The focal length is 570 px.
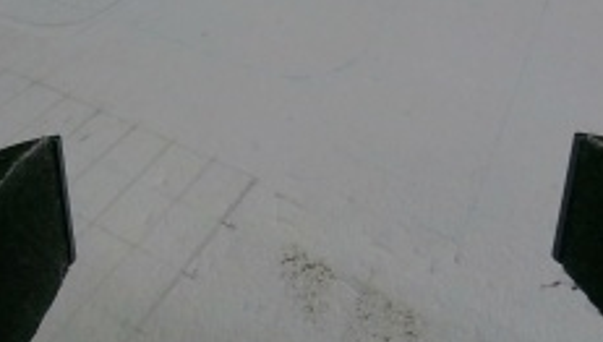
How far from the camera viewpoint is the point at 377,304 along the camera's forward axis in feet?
0.602

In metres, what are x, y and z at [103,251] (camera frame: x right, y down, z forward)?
(-0.067, 0.027, 0.189)

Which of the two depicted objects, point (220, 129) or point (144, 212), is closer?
point (144, 212)

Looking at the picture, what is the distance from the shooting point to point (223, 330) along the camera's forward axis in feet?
0.569

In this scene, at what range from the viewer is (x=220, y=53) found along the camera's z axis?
271mm

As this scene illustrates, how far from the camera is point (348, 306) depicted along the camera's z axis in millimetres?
182

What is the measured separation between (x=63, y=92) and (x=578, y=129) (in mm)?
222

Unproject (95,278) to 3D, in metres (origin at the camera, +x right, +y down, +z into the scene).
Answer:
(-0.067, 0.035, 0.182)

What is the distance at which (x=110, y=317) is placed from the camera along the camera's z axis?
6.82 inches

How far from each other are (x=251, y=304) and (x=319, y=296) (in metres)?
0.022

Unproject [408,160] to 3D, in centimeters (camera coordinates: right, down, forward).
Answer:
(4.1, -0.4, 22.8)

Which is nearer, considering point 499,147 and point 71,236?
point 71,236

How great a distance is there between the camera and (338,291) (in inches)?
7.30

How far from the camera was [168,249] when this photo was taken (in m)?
0.191

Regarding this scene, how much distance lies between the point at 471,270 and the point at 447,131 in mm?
68

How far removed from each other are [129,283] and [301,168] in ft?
0.255

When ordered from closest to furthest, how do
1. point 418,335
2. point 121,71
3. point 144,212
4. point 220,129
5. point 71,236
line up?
point 71,236 < point 418,335 < point 144,212 < point 220,129 < point 121,71

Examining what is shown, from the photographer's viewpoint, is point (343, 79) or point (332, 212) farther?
point (343, 79)

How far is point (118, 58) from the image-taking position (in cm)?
26.3

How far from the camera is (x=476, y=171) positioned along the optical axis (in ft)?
0.744

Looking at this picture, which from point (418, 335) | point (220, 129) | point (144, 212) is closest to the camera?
point (418, 335)

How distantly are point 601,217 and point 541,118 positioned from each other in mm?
170

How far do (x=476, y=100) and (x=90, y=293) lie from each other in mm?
178
